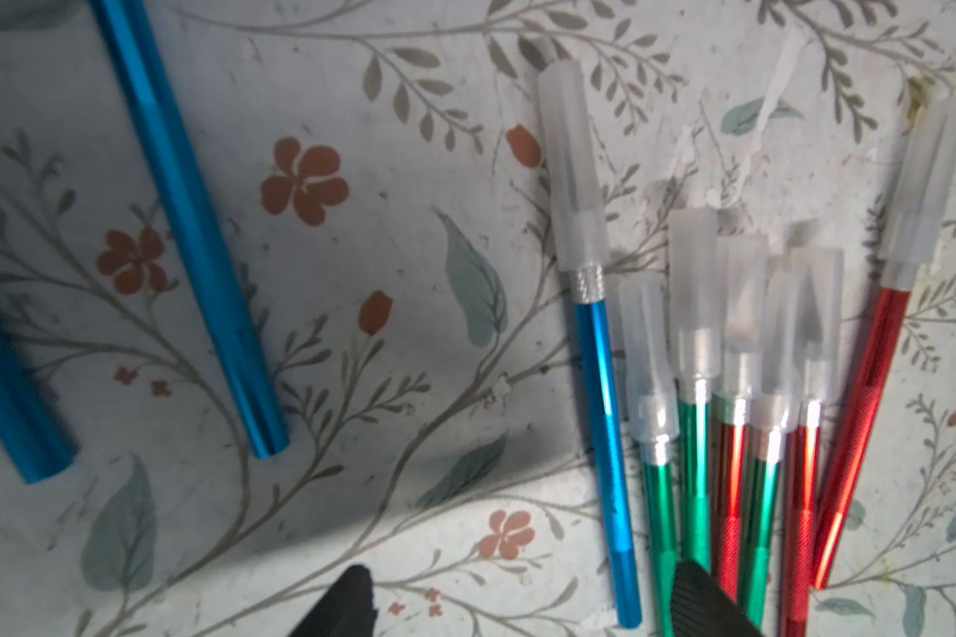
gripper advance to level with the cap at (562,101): 2 inches
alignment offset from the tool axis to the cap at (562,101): 0 inches to the right, 3 inches up
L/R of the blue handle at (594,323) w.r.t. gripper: right
